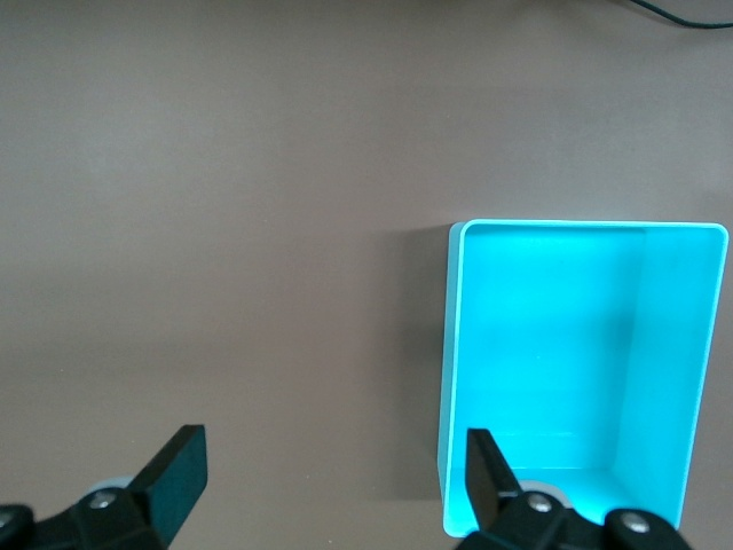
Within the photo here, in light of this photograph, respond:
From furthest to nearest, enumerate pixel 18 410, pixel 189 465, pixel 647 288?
pixel 18 410 > pixel 647 288 > pixel 189 465

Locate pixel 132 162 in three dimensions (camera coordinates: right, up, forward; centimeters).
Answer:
(-25.3, 12.2, 47.0)

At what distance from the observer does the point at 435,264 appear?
1.617 ft

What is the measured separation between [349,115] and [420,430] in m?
0.37

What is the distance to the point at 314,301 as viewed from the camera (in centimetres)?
49.9

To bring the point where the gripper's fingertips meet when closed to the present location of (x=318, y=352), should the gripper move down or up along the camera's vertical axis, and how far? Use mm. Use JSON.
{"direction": "down", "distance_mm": 27}

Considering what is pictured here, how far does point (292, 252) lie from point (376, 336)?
13.3 centimetres

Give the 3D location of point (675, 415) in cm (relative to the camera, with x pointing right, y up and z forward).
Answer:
(30.5, -13.8, 43.8)

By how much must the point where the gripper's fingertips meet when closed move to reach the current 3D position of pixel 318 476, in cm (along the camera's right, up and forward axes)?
(-5.1, -18.4, 37.6)

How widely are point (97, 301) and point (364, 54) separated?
1.308 ft

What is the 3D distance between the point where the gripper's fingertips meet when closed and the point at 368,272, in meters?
0.34

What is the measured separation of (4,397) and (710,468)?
2.799ft

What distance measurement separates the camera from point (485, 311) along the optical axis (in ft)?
1.65

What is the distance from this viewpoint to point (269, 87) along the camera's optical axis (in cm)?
45.8

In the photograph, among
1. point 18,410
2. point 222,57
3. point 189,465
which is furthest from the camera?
point 18,410

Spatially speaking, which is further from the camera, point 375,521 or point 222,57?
point 375,521

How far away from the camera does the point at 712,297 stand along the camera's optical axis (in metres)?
0.40

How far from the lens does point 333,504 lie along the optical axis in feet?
1.79

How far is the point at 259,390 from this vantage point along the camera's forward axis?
51.8 cm

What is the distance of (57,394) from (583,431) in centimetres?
62.7

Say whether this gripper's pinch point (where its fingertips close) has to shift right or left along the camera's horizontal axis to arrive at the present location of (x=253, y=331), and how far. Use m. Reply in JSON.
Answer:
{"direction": "left", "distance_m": 0.121}

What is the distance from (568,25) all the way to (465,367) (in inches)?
14.96

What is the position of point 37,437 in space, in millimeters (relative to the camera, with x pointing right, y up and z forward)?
(-398, -192, 526)

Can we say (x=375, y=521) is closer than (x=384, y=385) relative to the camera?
No

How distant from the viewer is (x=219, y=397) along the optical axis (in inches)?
20.44

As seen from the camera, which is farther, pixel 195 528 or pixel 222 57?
pixel 195 528

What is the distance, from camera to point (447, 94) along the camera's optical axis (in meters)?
0.46
